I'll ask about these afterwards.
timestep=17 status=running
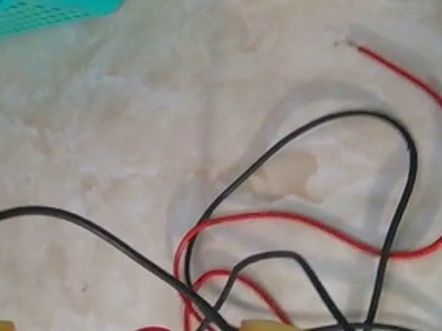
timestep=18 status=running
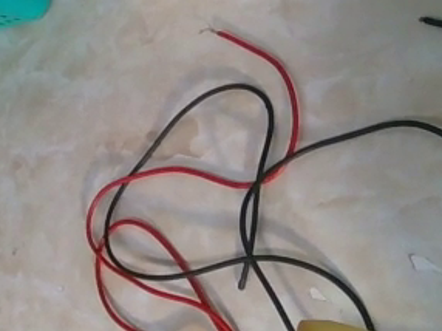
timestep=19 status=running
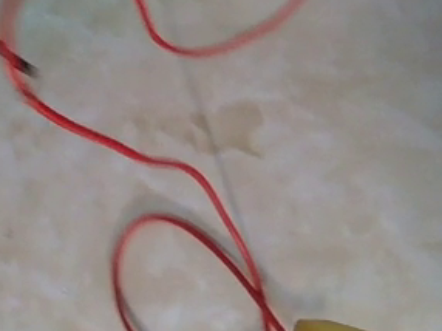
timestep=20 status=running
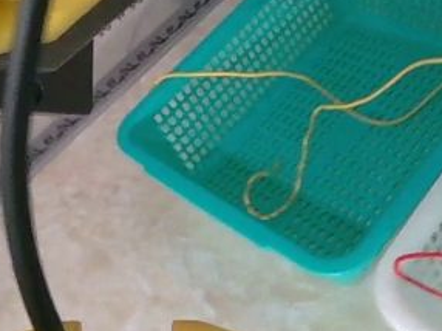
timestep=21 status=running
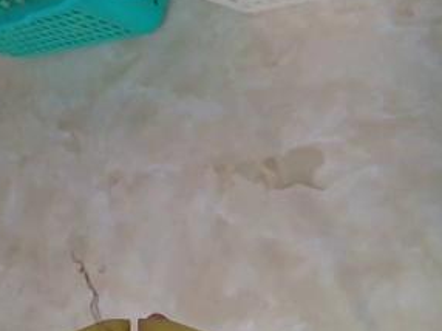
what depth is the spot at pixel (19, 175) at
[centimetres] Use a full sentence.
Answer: The camera is separated from the spot at pixel (19, 175) by 52.3 centimeters.
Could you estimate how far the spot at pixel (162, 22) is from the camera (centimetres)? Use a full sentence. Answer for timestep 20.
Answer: The camera is separated from the spot at pixel (162, 22) by 85.8 centimeters.
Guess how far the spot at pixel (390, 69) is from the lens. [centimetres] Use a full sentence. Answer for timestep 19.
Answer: The estimated depth of the spot at pixel (390, 69) from the camera is 27.7 centimeters.
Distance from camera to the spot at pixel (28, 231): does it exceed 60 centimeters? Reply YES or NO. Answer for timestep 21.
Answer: NO.
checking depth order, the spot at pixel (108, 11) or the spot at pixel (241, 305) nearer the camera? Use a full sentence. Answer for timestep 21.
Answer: In the comparison between the spot at pixel (108, 11) and the spot at pixel (241, 305), the closer to the camera is the spot at pixel (241, 305).
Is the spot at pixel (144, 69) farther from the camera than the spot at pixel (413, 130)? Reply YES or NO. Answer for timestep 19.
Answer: YES.
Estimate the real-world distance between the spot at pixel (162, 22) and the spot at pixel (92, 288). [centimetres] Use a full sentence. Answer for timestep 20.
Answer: A straight line from the spot at pixel (162, 22) to the spot at pixel (92, 288) would be 42.0 centimeters long.
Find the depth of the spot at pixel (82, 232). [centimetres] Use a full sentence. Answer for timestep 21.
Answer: The distance from the camera to the spot at pixel (82, 232) is 45.2 centimeters.
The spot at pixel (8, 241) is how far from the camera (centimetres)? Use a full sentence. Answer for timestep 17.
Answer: The spot at pixel (8, 241) sits 44.6 centimeters from the camera.
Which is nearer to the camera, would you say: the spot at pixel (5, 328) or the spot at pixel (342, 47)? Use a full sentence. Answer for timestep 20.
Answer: Between the spot at pixel (5, 328) and the spot at pixel (342, 47), the one that comes first in depth is the spot at pixel (5, 328).
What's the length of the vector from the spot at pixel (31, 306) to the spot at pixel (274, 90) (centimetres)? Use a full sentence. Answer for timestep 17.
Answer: A straight line from the spot at pixel (31, 306) to the spot at pixel (274, 90) would be 22.7 centimeters long.
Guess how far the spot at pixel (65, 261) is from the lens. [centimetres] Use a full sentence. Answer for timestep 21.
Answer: Measured from the camera, the spot at pixel (65, 261) is 45.1 centimeters away.
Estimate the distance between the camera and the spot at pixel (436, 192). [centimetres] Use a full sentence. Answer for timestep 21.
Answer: The spot at pixel (436, 192) appears at a camera distance of 31.8 centimeters.
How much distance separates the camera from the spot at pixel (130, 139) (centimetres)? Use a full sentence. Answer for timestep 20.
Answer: The spot at pixel (130, 139) sits 55.9 centimeters from the camera.
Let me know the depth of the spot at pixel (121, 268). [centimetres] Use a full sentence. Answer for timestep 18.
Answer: The range from the camera to the spot at pixel (121, 268) is 37.1 centimeters.
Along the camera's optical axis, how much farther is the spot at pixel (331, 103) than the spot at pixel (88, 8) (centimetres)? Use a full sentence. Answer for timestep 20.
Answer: The additional distance from the camera to the spot at pixel (331, 103), beyond the spot at pixel (88, 8), is 57.1 centimeters.
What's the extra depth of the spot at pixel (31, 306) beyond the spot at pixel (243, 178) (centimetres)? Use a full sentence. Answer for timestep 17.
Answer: Subtracting the depth of the spot at pixel (243, 178) from that of the spot at pixel (31, 306) gives 8.5 centimeters.
